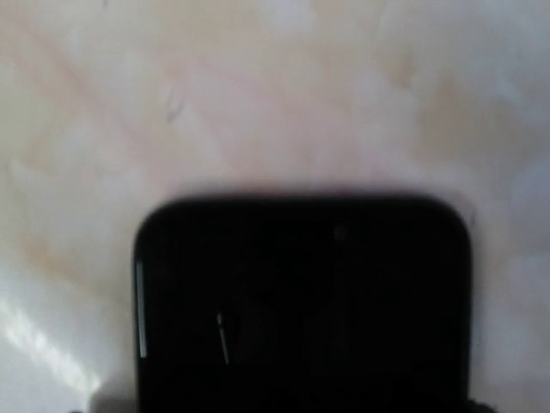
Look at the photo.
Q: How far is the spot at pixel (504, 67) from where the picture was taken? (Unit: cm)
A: 9.6 cm.
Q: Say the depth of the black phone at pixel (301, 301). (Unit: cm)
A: 8.8 cm.
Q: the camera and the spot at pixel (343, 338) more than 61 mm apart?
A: Yep.
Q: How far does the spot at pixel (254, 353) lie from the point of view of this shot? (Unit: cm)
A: 8.7 cm.
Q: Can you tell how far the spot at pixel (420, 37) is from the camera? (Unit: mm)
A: 96 mm.
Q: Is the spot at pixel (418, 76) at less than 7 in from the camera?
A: Yep.
